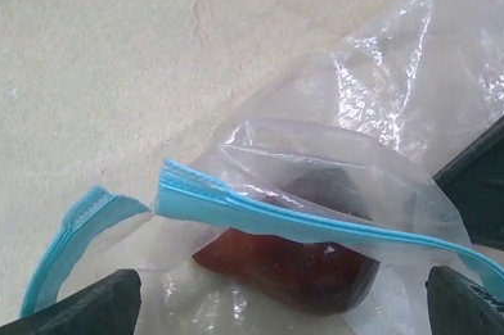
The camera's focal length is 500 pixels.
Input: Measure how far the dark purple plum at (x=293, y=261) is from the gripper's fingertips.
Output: Around 0.6 inches to the dark purple plum at (x=293, y=261).
